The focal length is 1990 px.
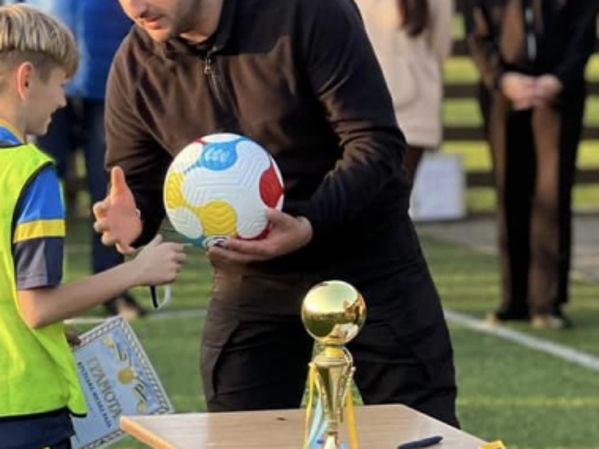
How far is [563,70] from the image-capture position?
10.1 meters

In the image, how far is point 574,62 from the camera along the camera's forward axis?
10112 millimetres

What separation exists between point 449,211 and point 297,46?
962 cm

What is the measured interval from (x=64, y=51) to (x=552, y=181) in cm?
603

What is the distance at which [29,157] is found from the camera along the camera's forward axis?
443cm

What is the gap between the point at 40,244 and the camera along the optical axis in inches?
172

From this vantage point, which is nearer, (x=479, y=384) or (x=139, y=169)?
(x=139, y=169)

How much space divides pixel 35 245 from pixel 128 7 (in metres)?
0.71

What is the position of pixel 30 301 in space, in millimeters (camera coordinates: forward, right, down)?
(4361, -591, 168)

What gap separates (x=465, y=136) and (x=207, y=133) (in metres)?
9.76

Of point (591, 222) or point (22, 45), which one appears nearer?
point (22, 45)

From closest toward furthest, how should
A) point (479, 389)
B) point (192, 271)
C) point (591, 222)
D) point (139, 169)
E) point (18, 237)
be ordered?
point (18, 237), point (139, 169), point (479, 389), point (192, 271), point (591, 222)

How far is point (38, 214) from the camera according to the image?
4382 mm

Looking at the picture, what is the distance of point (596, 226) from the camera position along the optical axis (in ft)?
46.7

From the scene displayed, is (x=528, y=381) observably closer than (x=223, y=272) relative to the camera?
No

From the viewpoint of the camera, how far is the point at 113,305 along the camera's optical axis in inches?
415

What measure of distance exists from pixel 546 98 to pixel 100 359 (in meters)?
5.65

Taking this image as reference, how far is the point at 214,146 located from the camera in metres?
4.61

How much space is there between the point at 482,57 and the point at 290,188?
5333 millimetres

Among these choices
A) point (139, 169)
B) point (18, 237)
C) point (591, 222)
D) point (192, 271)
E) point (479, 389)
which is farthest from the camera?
point (591, 222)

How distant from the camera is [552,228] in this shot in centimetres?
1028

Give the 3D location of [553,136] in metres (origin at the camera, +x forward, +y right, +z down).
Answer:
(10.25, 1.31, -0.45)

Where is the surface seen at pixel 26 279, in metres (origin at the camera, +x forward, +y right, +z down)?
(4.35, -0.60, 0.12)
